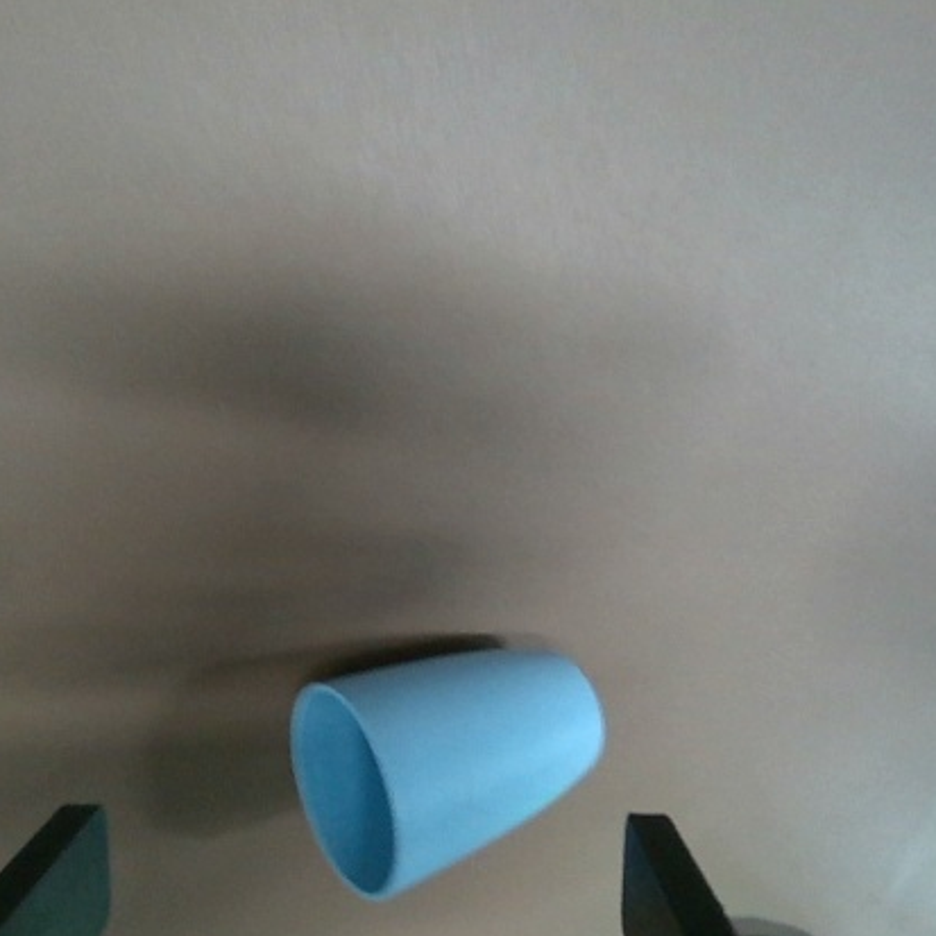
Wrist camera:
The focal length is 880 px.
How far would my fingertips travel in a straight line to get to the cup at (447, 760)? 0.13 m.
